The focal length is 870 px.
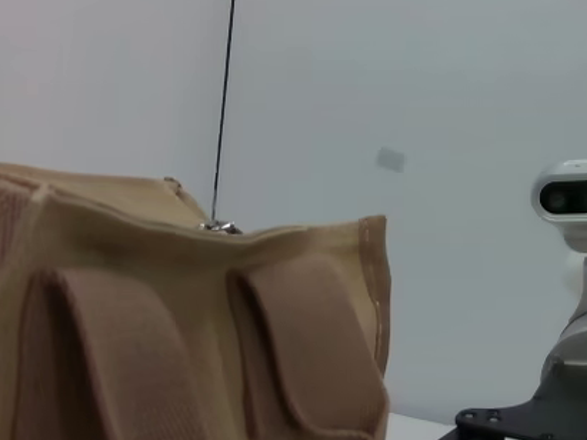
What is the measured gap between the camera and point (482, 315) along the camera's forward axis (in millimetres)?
927

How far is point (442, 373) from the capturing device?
3.096 feet

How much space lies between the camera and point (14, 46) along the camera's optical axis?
677 mm

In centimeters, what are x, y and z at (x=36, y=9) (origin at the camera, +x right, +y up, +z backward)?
(-20.4, 16.8, -69.4)

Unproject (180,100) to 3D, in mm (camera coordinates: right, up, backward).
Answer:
(-120, 127, -923)

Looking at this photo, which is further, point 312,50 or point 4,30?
point 312,50

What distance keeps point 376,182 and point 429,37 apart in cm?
16.5

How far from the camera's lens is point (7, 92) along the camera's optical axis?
2.223ft

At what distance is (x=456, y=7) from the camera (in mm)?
907

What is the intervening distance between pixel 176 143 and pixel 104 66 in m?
0.156

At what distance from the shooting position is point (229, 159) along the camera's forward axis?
3.312 feet

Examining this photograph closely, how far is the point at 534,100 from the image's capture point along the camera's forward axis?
2.926 feet

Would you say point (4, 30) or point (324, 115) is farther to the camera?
point (324, 115)

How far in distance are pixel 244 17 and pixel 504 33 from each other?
11.55 inches

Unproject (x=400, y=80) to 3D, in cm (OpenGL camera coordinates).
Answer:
(11.5, 15.0, -93.4)

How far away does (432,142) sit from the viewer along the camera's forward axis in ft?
3.047

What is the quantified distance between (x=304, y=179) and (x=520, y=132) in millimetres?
241

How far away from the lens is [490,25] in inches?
35.31

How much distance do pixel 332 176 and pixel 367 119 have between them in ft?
0.248

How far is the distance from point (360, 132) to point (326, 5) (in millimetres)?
146
